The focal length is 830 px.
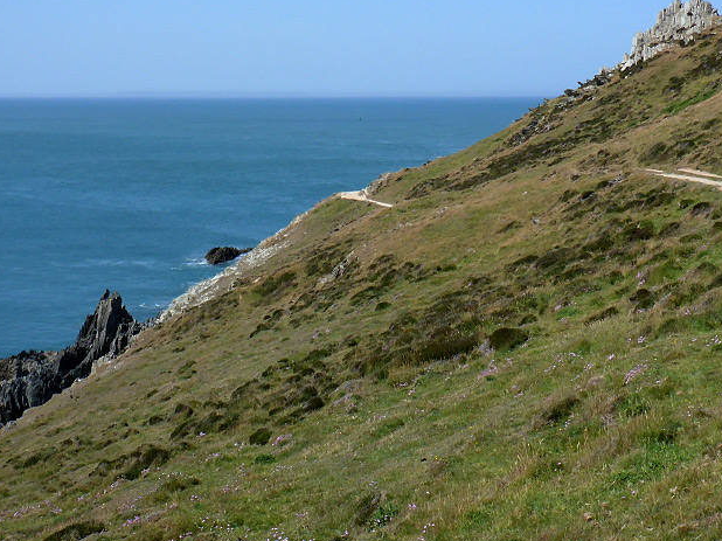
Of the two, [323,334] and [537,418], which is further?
[323,334]

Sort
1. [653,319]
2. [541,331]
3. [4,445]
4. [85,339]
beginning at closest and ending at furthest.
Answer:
1. [653,319]
2. [541,331]
3. [4,445]
4. [85,339]

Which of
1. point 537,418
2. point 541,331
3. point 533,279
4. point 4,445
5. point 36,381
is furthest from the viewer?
point 36,381

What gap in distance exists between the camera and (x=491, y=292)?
39195 millimetres

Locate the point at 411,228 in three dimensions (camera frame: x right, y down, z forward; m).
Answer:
(3.70, -3.09, 60.80)

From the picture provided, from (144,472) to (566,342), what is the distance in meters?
15.8

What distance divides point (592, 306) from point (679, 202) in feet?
43.4

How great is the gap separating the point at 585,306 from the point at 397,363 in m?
7.48

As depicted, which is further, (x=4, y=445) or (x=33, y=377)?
(x=33, y=377)

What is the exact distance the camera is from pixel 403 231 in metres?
60.7

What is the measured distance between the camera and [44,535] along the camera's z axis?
25124 mm

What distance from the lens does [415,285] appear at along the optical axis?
154 feet

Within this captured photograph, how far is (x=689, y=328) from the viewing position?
2421cm

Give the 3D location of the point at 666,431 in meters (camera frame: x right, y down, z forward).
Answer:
(6.07, 3.19, 16.85)

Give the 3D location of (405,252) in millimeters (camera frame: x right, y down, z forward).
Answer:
(2941, -1171, 54688)

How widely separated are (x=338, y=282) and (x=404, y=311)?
14338 mm

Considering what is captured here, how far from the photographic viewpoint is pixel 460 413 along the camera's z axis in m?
24.2

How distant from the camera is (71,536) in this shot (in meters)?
24.2

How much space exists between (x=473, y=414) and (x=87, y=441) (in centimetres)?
2315

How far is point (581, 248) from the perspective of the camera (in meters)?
40.3

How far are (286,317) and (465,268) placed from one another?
40.3ft

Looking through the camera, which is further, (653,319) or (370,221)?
(370,221)

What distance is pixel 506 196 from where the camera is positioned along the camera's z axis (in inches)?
2379
